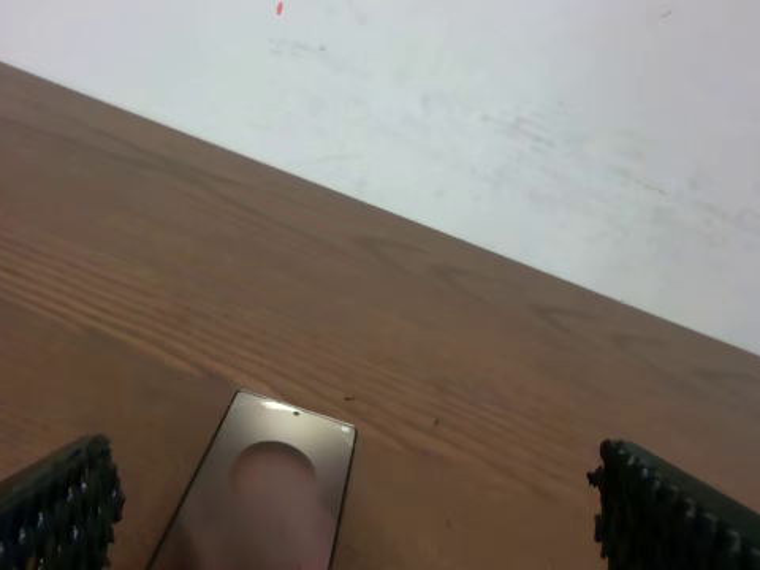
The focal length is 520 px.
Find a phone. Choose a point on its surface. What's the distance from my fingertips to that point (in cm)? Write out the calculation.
Where the fingertips would meet: at (366, 467), depth ≈ 9.5 cm
Phone: at (260, 509), depth ≈ 25.8 cm
Forward = object depth - fingertip depth = 25.8 - 9.5 = 16.3 cm
Right of the fingertips ≈ -5.5 cm
Down from the fingertips ≈ 7.9 cm
Total distance = √(forward² + right² + down²) = √(16.3² + (-5.5)² + 7.9²) = 18.9 cm
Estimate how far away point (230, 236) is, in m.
0.45
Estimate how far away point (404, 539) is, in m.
0.27
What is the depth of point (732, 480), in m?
0.41
